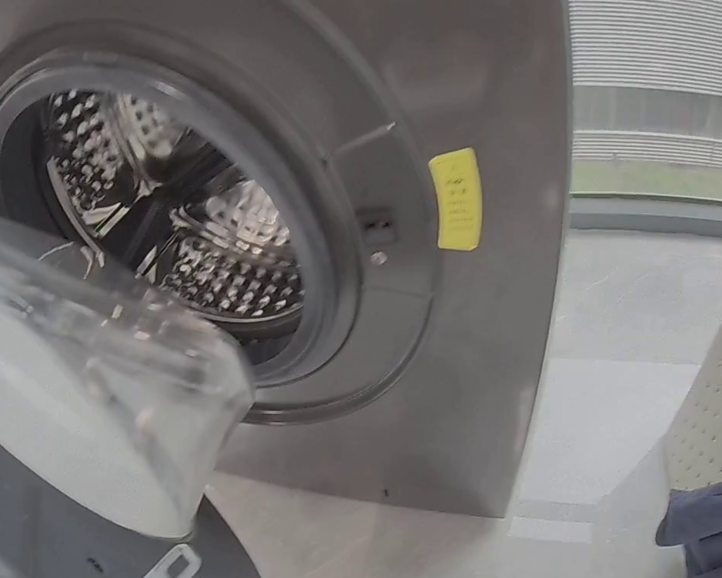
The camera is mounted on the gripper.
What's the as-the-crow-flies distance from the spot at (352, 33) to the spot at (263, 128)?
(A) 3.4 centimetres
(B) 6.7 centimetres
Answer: B
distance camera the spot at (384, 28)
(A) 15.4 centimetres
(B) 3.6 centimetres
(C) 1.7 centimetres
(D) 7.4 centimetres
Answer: A
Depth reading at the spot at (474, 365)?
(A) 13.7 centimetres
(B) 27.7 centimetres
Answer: B
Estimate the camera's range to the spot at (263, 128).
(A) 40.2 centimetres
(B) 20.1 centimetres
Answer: B
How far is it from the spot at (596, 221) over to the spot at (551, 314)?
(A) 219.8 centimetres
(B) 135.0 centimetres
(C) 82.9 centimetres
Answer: C
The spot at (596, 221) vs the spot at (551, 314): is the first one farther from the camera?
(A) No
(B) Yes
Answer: B
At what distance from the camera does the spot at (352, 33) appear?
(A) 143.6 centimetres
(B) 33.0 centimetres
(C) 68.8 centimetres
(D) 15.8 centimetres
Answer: D
